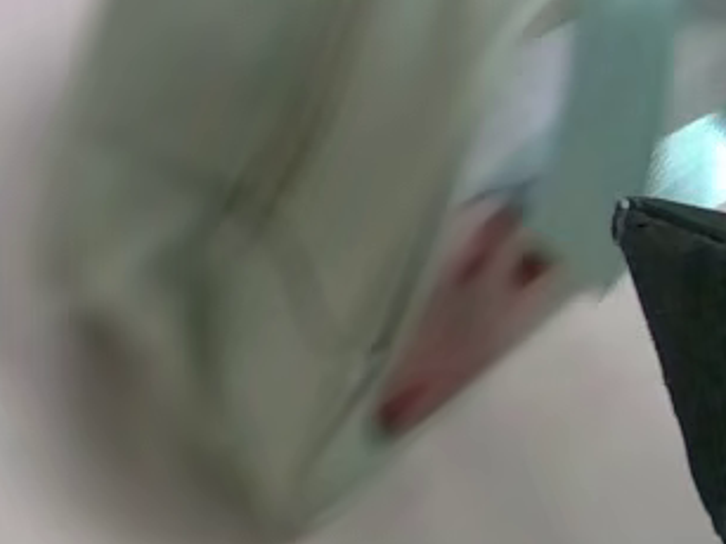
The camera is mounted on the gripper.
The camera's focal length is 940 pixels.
Checking the spot at (391, 521) against the spot at (171, 202), the farther from the camera turns out to be the spot at (391, 521).
The camera sees the spot at (422, 57) at a depth of 5.8 inches.
As the crow flies, the spot at (277, 164) to the spot at (119, 251) is 1.8 inches.
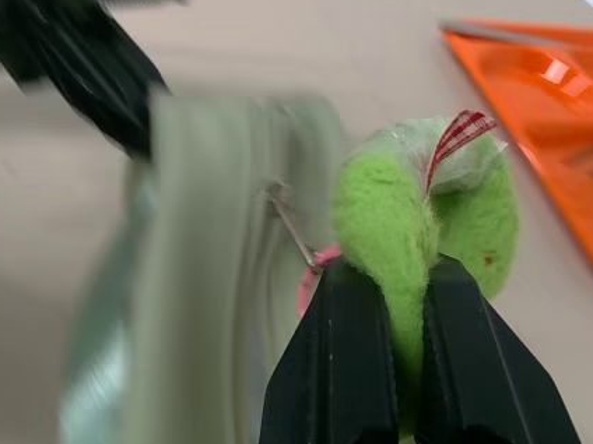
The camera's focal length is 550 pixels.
Checking the spot at (567, 30) against the spot at (431, 286), the farther from the camera turns out to be the spot at (567, 30).
The camera sees the spot at (562, 429) at a depth of 2.4 inches.
As the crow flies, the spot at (562, 429) to the spot at (323, 323) is 1.2 inches.
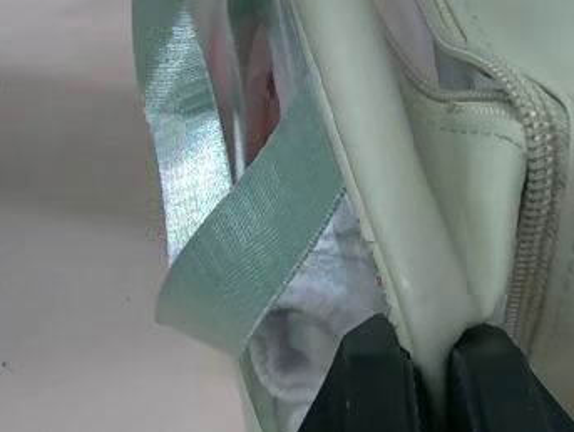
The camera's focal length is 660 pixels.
Checking the spot at (208, 233) against the spot at (477, 365), the farther from the camera turns out to be the spot at (208, 233).
The camera sees the spot at (461, 370) at a depth of 2.9 inches.
As the crow flies, the spot at (271, 340) to the spot at (208, 233) is 1.3 inches.
